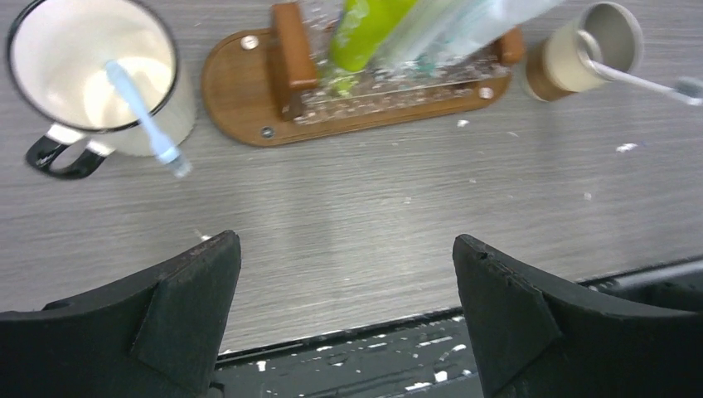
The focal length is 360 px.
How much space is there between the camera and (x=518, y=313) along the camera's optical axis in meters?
0.092

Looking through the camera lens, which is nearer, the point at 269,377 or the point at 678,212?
the point at 269,377

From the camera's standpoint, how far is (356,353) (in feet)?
1.108

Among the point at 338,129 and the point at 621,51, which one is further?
the point at 621,51

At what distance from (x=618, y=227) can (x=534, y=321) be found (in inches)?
17.78

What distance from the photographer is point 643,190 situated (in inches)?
17.65

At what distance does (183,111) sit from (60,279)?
16.7 centimetres

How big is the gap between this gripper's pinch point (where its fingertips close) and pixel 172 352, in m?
0.075

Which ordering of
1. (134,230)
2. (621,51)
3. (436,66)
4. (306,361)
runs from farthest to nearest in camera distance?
(621,51) → (306,361) → (134,230) → (436,66)

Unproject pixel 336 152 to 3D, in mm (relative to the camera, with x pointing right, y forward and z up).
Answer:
(-14, 345, 46)

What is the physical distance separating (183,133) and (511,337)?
0.279 metres

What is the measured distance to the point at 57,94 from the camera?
21.3cm

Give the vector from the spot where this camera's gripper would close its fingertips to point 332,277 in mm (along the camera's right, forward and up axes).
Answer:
(-15, 188, -54)

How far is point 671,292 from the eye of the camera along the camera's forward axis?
0.423 m

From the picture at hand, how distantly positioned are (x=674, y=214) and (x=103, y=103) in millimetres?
646

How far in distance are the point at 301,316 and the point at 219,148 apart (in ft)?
0.551

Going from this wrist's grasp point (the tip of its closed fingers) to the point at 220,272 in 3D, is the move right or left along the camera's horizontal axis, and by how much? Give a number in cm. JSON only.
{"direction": "left", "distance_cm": 4.4}

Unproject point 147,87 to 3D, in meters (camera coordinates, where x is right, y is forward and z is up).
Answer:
(-0.170, 0.297, 0.095)

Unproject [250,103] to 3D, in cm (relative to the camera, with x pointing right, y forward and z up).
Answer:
(-8.4, 29.9, 8.2)

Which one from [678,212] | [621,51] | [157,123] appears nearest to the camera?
[157,123]

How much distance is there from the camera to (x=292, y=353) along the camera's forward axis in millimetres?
323

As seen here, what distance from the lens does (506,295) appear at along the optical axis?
0.325 feet

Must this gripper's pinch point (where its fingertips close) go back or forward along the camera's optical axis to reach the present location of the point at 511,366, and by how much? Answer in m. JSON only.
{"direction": "back", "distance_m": 0.054}

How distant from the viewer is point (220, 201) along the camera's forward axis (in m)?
0.315

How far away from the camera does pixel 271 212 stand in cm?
32.6

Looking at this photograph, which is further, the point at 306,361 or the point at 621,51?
the point at 621,51

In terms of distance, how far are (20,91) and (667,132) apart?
658 millimetres
